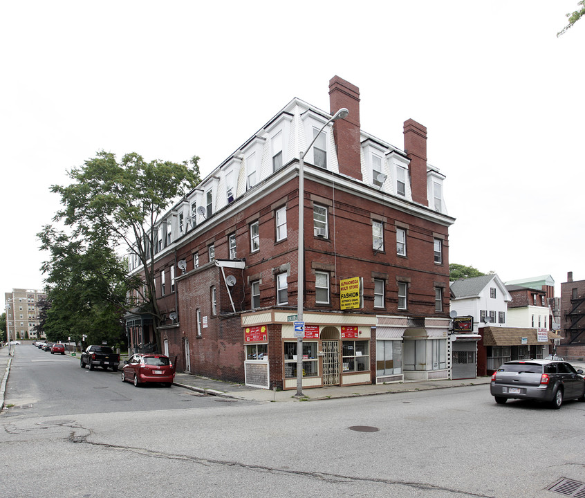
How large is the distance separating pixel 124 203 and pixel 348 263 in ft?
50.3

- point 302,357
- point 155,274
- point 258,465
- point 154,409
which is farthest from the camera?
point 155,274

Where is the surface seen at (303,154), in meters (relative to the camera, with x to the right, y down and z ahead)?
(0.44, -3.88, 17.56)

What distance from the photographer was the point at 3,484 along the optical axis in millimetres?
5633

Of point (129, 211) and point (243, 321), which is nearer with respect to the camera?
point (243, 321)

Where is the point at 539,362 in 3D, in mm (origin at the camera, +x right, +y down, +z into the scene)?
(7978, 3681, 13828)

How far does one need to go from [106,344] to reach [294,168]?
3679 centimetres

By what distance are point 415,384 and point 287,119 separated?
15.7 metres

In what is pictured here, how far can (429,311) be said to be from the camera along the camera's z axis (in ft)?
87.8

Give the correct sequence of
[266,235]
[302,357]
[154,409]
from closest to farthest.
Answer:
[154,409], [302,357], [266,235]

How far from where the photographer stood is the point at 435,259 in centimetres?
2817

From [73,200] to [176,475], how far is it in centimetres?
2631

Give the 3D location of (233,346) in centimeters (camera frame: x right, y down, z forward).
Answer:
(-300, 497, 2170)

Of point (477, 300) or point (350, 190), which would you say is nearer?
point (350, 190)

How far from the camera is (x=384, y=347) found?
76.6 feet

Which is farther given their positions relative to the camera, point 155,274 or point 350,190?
point 155,274

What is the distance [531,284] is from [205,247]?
189ft

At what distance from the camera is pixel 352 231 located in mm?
22219

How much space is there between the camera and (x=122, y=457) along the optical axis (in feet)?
22.6

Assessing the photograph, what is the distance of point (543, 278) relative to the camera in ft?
216

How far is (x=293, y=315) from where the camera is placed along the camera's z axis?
17.8m

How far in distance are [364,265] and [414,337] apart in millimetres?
6653

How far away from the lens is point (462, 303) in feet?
140
